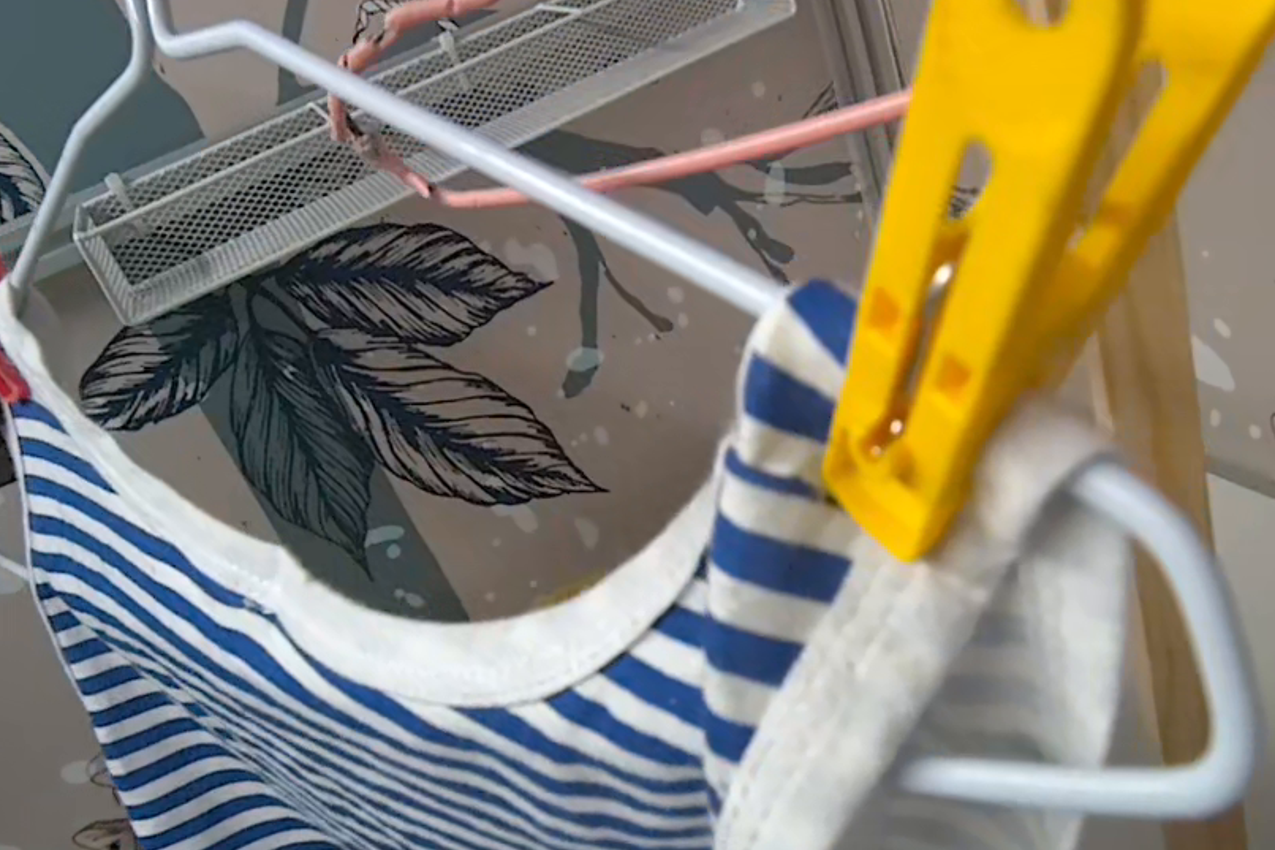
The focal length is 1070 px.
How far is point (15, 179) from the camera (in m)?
0.630
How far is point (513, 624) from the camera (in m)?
0.164
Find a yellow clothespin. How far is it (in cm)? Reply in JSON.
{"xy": [1043, 266], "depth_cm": 7.6}
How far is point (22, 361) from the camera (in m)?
0.254
